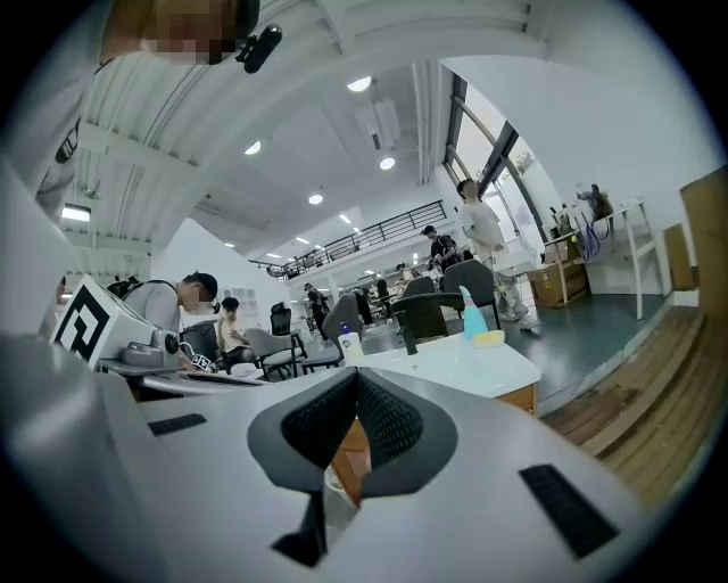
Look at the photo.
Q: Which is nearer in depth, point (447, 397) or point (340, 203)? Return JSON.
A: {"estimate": "point (447, 397)"}
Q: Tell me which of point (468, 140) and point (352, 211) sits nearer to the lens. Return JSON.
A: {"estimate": "point (468, 140)"}
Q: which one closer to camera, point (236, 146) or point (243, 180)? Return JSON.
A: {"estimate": "point (236, 146)"}
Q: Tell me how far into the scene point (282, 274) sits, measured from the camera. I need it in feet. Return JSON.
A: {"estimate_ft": 22.6}
